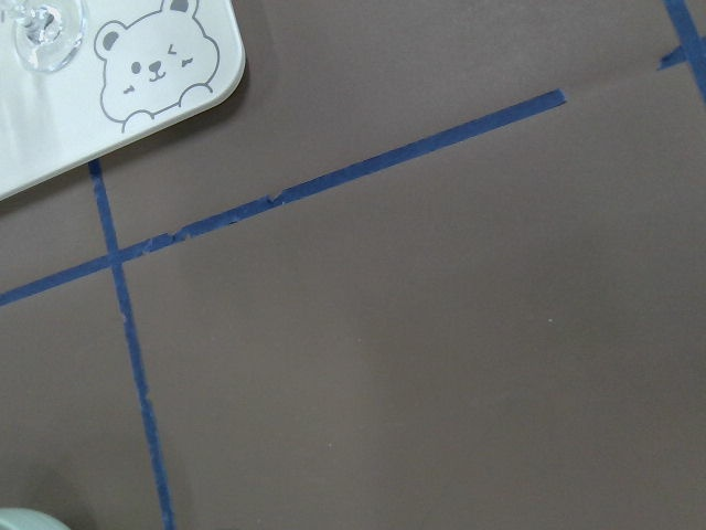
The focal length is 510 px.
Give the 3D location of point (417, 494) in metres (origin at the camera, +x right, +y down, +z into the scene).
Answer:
(0.038, 0.140, 0.309)

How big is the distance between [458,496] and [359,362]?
0.098 m

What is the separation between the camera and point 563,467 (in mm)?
289

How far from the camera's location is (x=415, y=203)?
322 millimetres

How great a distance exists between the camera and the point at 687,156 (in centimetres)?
28.3

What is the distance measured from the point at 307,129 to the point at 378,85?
56 millimetres

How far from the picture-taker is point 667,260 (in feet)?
0.927

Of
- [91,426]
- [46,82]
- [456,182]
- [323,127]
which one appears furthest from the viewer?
[46,82]

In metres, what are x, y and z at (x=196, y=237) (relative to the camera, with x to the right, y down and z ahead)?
(-0.112, -0.018, 0.362)

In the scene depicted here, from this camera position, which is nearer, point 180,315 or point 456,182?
point 456,182

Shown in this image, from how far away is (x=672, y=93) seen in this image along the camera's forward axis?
28.7 cm

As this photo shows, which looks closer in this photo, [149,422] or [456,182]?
[456,182]

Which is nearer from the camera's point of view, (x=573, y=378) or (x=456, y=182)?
(x=573, y=378)

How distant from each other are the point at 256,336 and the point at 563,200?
8.35 inches

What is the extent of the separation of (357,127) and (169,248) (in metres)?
0.160

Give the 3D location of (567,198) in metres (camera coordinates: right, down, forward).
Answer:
(0.125, -0.038, 0.298)

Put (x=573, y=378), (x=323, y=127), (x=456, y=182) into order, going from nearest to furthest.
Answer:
(x=573, y=378) → (x=456, y=182) → (x=323, y=127)

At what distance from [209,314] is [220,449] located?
9.2 cm

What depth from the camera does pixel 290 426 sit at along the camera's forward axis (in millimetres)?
334

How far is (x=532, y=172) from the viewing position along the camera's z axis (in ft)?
0.999

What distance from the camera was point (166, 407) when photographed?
0.358 m

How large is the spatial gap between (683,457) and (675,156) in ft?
0.542

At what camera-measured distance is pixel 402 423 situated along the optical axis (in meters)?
0.315
